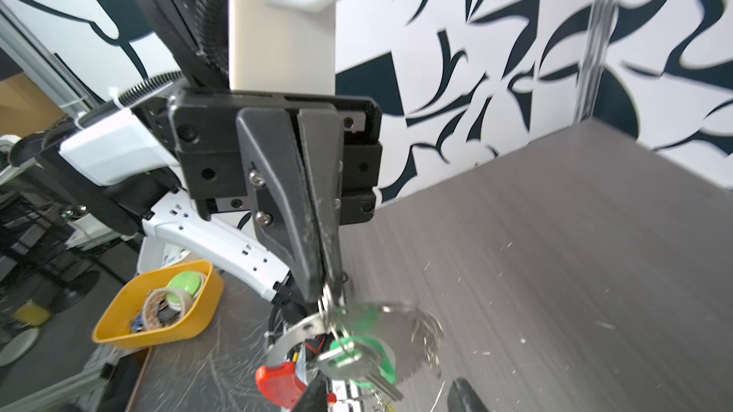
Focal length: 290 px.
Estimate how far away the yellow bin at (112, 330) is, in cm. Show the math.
Physical size ≈ 25.8 cm
Opposite edges: (101, 317), (222, 293)
Size in the image = sqrt((222 - 101)^2 + (317 - 293)^2) = 123 px
Distance = focal length * physical size / size in the image = 290 * 25.8 / 123 = 60.8 cm
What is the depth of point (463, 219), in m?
0.627
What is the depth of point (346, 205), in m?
0.175
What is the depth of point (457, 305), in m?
0.500
